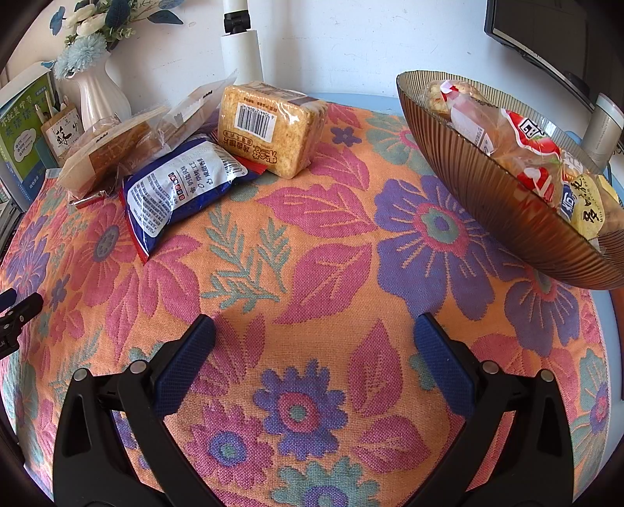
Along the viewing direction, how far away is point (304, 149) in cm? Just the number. 15.4
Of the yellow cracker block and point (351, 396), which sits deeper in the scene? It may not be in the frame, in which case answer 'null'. yellow cracker block
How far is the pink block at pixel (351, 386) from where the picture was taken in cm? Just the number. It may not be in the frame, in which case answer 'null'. null
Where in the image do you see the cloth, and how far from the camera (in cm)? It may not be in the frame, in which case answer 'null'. (312, 249), 13.6 centimeters
